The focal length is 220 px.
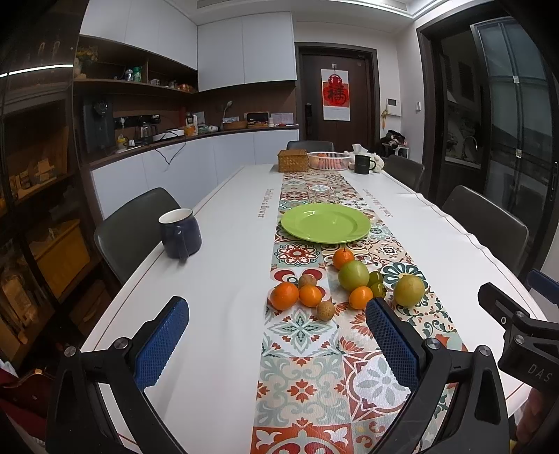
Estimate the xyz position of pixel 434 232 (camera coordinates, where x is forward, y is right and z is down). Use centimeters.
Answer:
(47.3, 42.8, -1.3)

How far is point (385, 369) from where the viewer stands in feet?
0.649

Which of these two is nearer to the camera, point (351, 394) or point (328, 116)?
point (351, 394)

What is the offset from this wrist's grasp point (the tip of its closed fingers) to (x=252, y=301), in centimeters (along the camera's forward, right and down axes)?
(18.9, -3.8, 6.4)

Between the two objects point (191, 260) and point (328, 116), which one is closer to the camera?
point (191, 260)

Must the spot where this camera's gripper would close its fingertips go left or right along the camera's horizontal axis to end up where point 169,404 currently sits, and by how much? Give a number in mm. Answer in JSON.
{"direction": "left", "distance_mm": 122}

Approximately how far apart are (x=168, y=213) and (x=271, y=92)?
2192mm

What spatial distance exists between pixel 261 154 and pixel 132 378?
2.227 metres

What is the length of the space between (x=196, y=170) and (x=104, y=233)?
1422mm

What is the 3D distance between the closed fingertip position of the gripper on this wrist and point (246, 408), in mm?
156

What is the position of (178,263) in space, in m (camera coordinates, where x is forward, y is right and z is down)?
(0.417, -0.207, 0.054)

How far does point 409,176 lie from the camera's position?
2.896 ft

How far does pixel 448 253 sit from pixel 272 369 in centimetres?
45.8

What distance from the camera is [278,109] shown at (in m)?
2.075

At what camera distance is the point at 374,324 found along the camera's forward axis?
0.323 feet

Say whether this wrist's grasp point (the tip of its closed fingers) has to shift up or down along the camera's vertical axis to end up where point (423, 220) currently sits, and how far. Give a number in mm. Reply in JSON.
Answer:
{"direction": "up", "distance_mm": 87}

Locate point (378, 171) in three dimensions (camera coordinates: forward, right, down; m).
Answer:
(1.077, 0.572, -0.375)

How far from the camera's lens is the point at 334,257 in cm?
37.0

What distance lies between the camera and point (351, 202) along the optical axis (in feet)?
2.208

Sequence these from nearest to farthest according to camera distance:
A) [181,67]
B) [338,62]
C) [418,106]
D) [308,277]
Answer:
[308,277] < [181,67] < [418,106] < [338,62]

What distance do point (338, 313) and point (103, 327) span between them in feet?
1.260

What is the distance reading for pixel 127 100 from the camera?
3.674 feet

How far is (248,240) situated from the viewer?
0.485 meters

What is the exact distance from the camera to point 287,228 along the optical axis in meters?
0.486

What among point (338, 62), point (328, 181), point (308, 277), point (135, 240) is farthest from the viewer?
point (338, 62)

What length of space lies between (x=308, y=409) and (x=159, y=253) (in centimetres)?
44.1

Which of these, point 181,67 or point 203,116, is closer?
point 181,67
